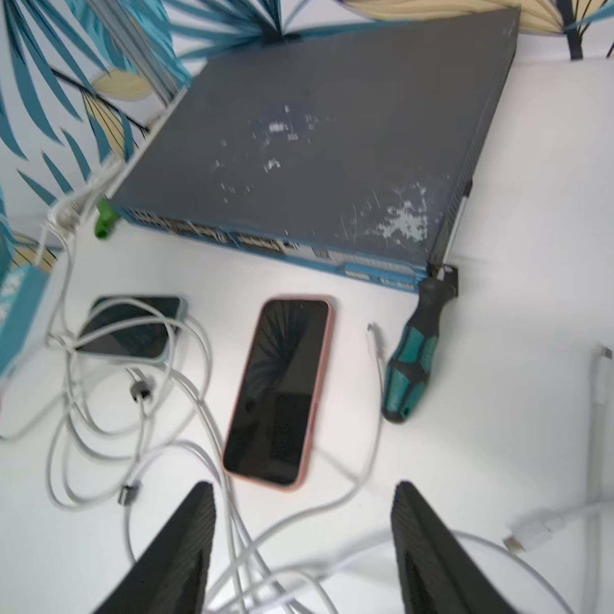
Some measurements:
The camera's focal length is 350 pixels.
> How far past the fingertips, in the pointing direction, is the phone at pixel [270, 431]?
14.2 centimeters
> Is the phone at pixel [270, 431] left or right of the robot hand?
left
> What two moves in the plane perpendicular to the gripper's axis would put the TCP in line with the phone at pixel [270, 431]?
left: 2.7 centimeters / down: 12.2 centimeters
